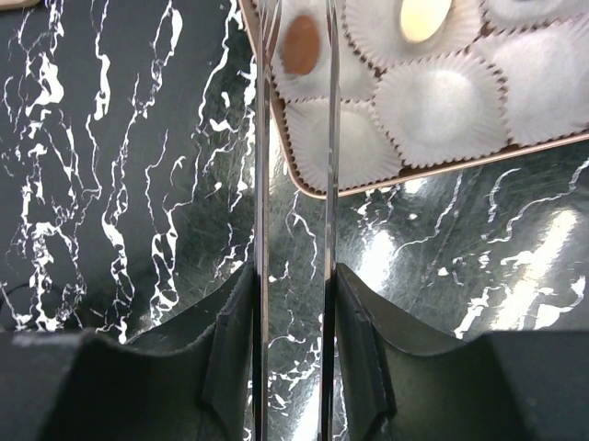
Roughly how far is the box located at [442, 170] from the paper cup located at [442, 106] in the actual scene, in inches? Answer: The 3D distance between the box located at [442, 170] and the paper cup located at [442, 106] comes to 1.6 in.
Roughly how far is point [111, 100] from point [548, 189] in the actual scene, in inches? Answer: The 3D distance between point [111, 100] and point [548, 189] comes to 13.3 in.
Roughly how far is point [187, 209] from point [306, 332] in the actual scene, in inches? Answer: The 3D distance between point [187, 209] and point [306, 332] comes to 5.8 in.
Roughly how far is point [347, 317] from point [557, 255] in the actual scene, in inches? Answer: The 3D distance between point [347, 317] and point [557, 255] comes to 8.6 in.
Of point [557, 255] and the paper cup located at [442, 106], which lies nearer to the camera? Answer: Out of point [557, 255] and the paper cup located at [442, 106], closest to the camera is the paper cup located at [442, 106].
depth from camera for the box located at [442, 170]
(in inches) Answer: The camera sees the box located at [442, 170] at a depth of 8.0 in.
